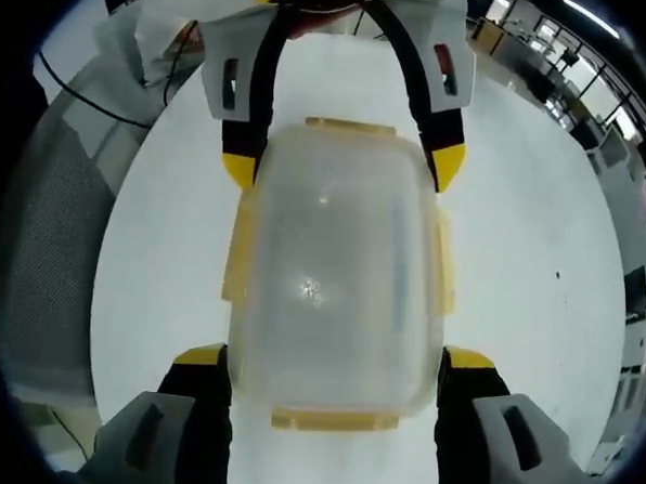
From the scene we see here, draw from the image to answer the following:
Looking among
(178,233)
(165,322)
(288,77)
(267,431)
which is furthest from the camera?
(288,77)

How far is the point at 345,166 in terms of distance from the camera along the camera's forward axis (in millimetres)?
146

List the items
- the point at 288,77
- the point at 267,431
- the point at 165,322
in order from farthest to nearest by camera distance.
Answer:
the point at 288,77, the point at 165,322, the point at 267,431

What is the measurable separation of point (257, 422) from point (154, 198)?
0.240 meters

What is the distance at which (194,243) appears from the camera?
18.3 centimetres

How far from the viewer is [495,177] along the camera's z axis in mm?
229

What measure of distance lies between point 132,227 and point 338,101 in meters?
0.284

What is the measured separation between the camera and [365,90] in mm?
263

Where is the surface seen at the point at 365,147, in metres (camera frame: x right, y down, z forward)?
(0.030, -0.067, 0.151)

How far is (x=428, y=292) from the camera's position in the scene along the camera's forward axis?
0.126 m

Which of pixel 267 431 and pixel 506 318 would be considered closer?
pixel 267 431

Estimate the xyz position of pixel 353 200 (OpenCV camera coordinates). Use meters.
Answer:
(0.019, -0.026, 0.140)

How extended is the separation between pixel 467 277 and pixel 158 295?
0.286 m

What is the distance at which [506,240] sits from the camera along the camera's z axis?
199 mm

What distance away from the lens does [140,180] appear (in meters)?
0.206

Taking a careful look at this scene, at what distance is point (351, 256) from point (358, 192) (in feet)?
0.135

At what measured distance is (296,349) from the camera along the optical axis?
114 mm

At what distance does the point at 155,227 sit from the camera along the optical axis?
187 millimetres

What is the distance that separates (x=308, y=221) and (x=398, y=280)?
6.4cm

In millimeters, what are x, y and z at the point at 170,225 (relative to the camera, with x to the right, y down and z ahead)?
(-148, -17, 188)

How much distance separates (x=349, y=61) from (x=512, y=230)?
352 mm

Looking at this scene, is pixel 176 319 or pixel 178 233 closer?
pixel 176 319

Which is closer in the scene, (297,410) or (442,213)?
(297,410)
